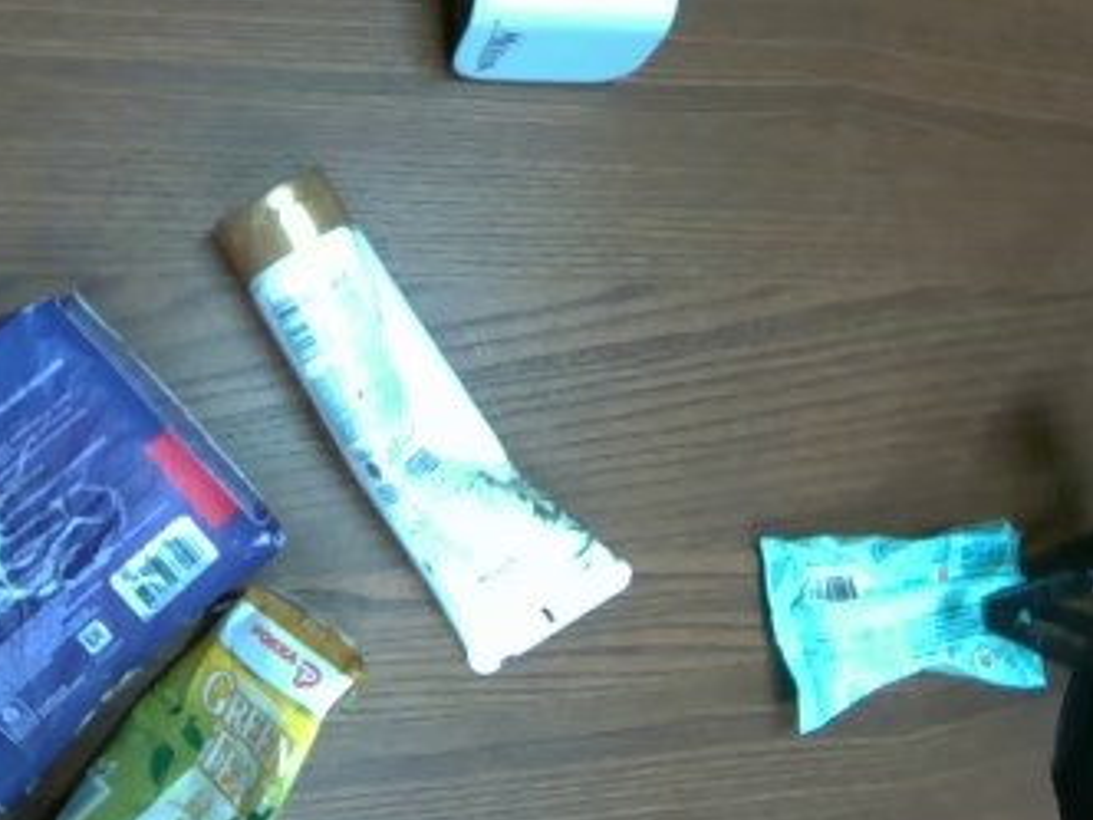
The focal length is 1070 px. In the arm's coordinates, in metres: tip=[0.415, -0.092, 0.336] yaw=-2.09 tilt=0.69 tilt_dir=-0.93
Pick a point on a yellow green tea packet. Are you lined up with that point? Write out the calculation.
Yellow green tea packet: at (169, 811)
Going straight down, the gripper lands at: (213, 550)
Offset right in the picture: about -0.009 m
Offset up in the picture: about -0.088 m
Picture right, in the arm's axes = (cos(yaw), sin(yaw)) = (cos(-2.09), sin(-2.09)) = (-0.496, -0.868)
Picture up, in the arm's axes = (-sin(yaw), cos(yaw)) = (0.868, -0.496)
Move = offset right * picture right + offset up * picture up = -0.009 * (-0.496, -0.868) + (-0.088) * (0.868, -0.496) = (-0.072, 0.051) m
Target = tip + move = (0.415, -0.092) + (-0.072, 0.051) = (0.343, -0.041) m
Length of the move = sqrt((-0.072)^2 + 0.051^2) = 0.088 m
Lined up (within 0.02 m)? 0.088 >= 0.02, so no
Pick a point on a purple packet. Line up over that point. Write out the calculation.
Purple packet: at (18, 518)
Going straight down, the gripper lands at: (213, 550)
Offset right in the picture: about -0.062 m
Offset up in the picture: about 0.010 m
Picture right, in the arm's axes = (cos(yaw), sin(yaw)) = (cos(-2.09), sin(-2.09)) = (-0.496, -0.868)
Picture up, in the arm's axes = (-sin(yaw), cos(yaw)) = (0.868, -0.496)
Move = offset right * picture right + offset up * picture up = -0.062 * (-0.496, -0.868) + 0.010 * (0.868, -0.496) = (0.039, 0.049) m
Target = tip + move = (0.415, -0.092) + (0.039, 0.049) = (0.454, -0.043) m
Length of the move = sqrt(0.039^2 + 0.049^2) = 0.063 m
Already lined up (within 0.02 m)? 0.063 >= 0.02, so no
